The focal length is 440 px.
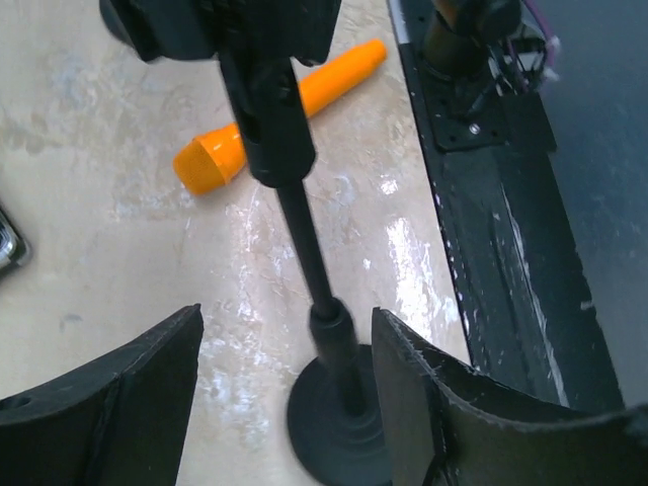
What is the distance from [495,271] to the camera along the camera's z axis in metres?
0.384

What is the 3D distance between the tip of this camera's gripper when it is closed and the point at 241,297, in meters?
0.238

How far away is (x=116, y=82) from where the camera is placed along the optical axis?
439 mm

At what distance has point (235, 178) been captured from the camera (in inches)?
16.14

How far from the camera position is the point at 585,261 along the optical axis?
0.385 metres

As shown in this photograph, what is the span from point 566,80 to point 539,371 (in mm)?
287

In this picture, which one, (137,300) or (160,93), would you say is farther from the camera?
(160,93)

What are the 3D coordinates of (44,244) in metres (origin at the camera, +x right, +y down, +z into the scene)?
(-0.256, 0.001, 0.386)

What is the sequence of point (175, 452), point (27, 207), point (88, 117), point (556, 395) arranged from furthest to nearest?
point (88, 117)
point (27, 207)
point (556, 395)
point (175, 452)

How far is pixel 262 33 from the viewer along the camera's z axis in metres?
0.104

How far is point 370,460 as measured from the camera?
31.9 centimetres

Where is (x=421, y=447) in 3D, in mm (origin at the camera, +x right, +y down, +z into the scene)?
(19, 41, 87)

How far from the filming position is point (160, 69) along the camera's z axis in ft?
1.458

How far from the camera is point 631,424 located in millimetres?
37

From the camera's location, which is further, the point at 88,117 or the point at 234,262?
the point at 88,117

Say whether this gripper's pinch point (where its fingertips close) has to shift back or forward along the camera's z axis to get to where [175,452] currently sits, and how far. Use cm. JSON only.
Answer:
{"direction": "back", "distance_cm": 3.3}

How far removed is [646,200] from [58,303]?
0.536 metres

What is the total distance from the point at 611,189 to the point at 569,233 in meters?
0.062

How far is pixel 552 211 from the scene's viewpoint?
1.306 ft

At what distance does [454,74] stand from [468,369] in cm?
38.6

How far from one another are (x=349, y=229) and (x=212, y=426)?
0.668 ft

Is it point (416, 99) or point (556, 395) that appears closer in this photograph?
point (556, 395)

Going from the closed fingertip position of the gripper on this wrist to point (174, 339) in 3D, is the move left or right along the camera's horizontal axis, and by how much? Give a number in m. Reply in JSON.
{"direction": "left", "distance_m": 0.026}

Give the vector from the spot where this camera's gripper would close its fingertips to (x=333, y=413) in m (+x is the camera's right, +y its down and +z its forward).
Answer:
(0.020, 0.102, 0.177)

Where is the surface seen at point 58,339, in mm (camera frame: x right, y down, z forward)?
(-228, 83, 362)

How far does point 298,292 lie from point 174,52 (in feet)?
0.950

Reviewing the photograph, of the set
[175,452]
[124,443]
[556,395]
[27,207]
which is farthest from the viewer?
[27,207]
